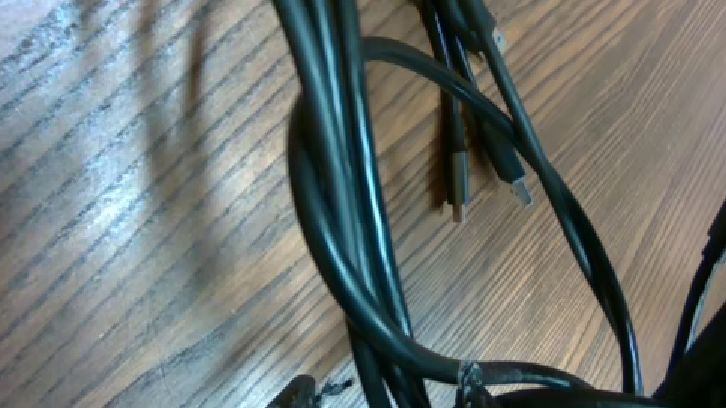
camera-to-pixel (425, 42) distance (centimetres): 19.0
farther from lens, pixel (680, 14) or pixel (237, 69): pixel (680, 14)
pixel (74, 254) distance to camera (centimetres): 13.1
